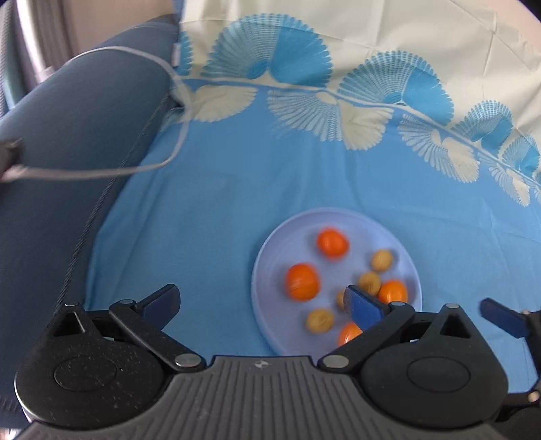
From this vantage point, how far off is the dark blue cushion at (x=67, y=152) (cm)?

about 18.6 cm

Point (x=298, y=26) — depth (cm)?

about 36.4 cm

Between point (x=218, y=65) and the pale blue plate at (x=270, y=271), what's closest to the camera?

the pale blue plate at (x=270, y=271)

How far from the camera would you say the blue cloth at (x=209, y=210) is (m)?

about 0.300 m

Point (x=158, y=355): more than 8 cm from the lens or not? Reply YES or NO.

NO

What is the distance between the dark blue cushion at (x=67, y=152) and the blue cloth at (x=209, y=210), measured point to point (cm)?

about 18.1 cm

